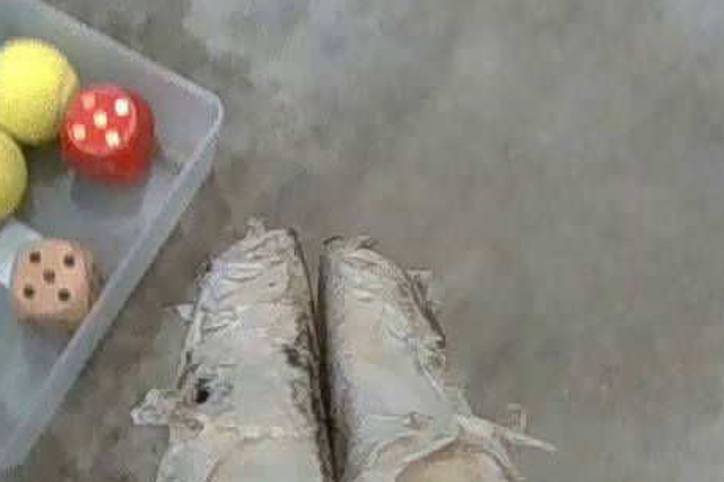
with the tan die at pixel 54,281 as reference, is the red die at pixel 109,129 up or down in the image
Up.

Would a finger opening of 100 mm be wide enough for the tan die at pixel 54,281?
Yep.

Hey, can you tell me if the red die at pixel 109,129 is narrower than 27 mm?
Nope.

